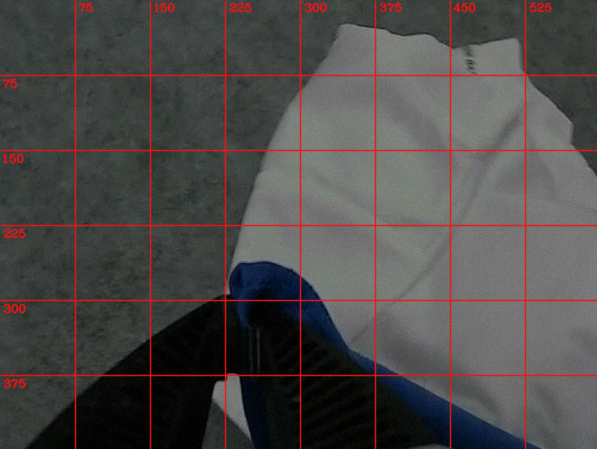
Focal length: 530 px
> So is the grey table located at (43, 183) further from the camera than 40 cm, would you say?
No.
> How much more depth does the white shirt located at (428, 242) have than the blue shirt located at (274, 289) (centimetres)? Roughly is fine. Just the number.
8
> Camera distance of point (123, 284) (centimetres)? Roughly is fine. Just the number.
22
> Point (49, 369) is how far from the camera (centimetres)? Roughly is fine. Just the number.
21
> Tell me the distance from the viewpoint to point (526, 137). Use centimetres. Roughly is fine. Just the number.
23
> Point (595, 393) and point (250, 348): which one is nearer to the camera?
point (250, 348)
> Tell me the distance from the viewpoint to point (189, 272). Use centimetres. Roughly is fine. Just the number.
22
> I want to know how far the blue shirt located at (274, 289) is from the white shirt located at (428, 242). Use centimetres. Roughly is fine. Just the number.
10
